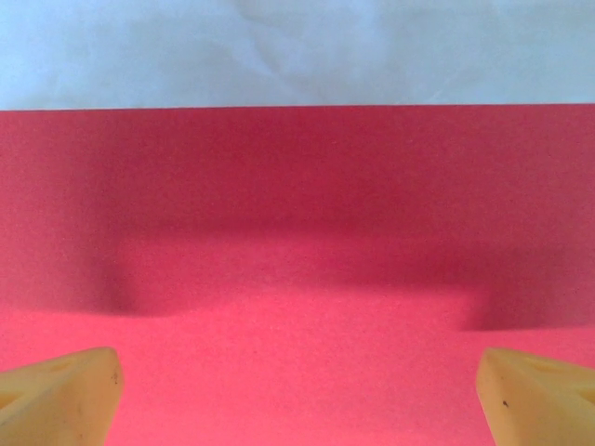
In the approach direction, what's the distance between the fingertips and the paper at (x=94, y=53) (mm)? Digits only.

22

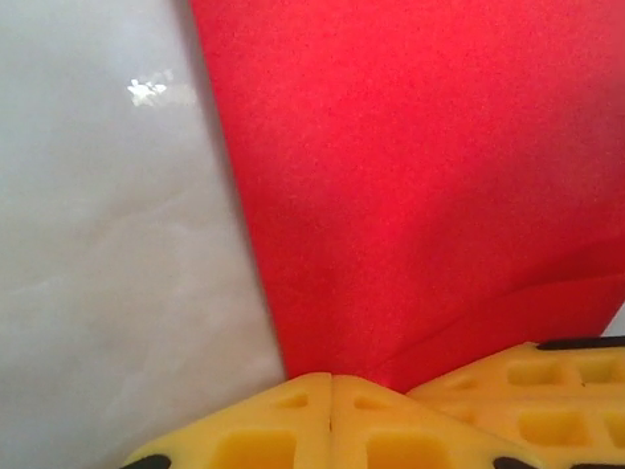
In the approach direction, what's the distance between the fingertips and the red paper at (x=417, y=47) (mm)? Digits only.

19

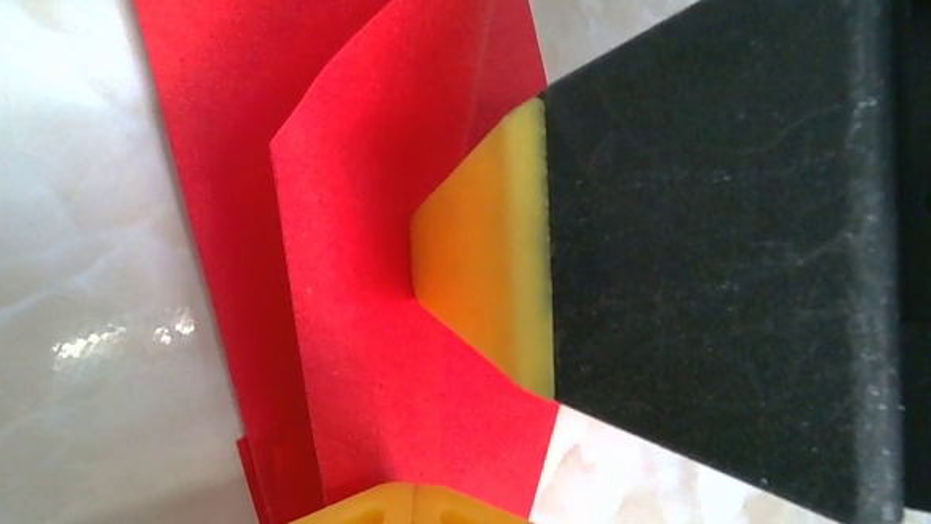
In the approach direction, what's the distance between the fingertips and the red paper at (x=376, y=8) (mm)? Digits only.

63

